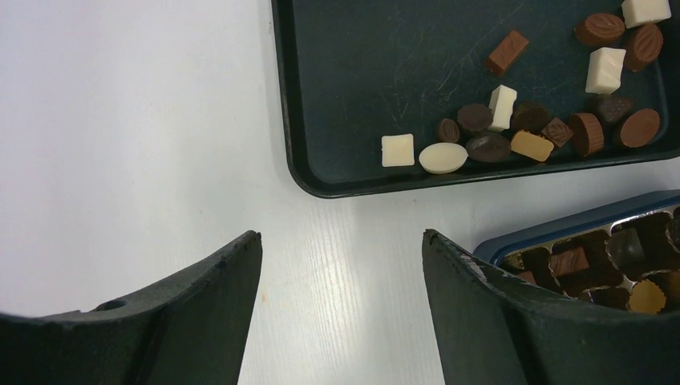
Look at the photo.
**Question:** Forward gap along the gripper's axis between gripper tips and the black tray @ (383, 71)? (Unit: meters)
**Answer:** 0.212 m.

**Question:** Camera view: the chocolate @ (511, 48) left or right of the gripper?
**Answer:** Right.

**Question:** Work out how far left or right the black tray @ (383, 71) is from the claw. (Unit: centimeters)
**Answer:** Right by 3.9 cm.

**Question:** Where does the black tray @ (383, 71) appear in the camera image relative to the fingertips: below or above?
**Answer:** Above.

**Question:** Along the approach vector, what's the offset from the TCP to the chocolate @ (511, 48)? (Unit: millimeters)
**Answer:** 203 mm.

